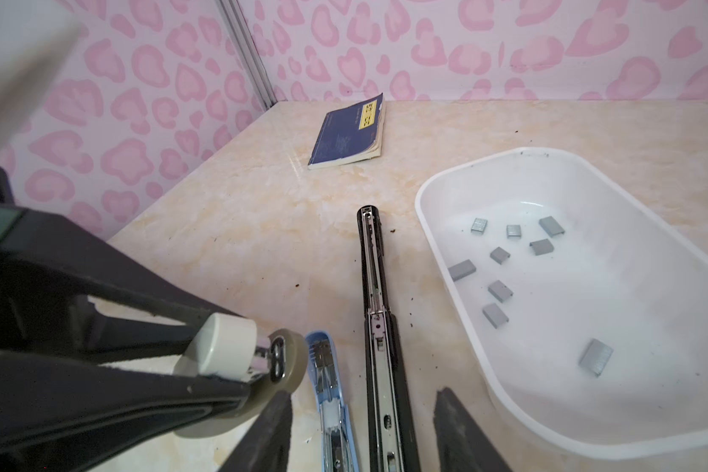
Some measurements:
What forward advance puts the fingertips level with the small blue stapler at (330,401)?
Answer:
9.2 cm
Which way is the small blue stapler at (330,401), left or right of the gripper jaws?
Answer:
left
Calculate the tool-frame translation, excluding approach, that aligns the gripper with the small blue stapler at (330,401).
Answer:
2.3 cm to the left, 12.6 cm down
